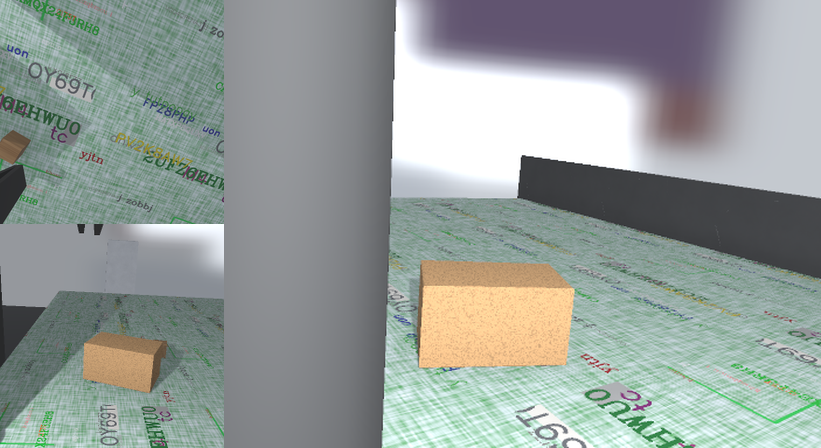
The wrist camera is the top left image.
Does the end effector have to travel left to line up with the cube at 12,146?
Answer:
Yes
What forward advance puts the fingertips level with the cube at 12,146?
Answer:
About 22.1 centimetres
